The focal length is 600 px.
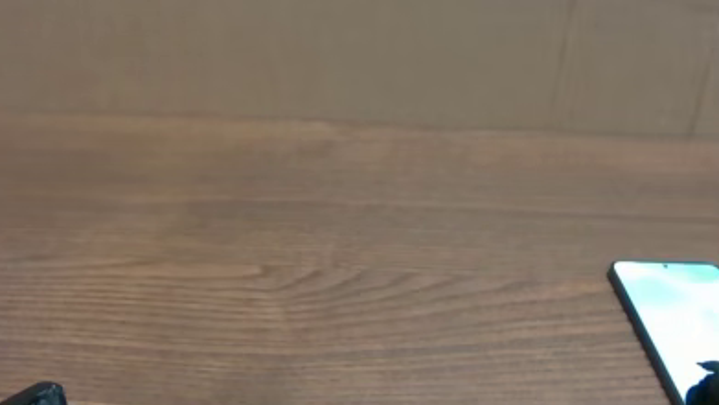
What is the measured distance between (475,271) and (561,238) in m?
0.082

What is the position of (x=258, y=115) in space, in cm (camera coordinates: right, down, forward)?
(-10.5, -9.1, 62.3)

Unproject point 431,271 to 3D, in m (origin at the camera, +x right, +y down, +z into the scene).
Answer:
(0.048, 0.047, 0.406)

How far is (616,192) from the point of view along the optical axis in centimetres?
50.6

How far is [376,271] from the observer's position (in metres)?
0.404

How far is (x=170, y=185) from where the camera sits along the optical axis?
501 mm

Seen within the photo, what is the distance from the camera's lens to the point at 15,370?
0.321 m

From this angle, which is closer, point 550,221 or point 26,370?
point 26,370

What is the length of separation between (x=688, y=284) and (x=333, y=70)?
1.211 feet

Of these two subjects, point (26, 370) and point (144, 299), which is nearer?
point (26, 370)

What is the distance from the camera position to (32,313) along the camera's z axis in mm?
361

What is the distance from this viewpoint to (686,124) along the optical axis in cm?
60.7

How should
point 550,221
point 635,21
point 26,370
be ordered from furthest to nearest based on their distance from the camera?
1. point 635,21
2. point 550,221
3. point 26,370

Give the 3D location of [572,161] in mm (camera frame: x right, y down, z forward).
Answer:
(199, -39, 557)

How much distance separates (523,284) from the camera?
15.58 inches

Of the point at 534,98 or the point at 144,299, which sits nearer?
the point at 144,299

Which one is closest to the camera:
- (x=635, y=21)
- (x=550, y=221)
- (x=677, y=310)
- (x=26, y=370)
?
(x=26, y=370)

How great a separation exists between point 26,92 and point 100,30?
11.3 centimetres

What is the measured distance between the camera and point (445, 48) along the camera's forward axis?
58.2 centimetres

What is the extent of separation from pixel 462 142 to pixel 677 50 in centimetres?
22.5

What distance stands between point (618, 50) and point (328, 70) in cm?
28.3

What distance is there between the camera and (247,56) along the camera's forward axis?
1.946ft

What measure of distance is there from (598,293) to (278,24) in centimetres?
38.0
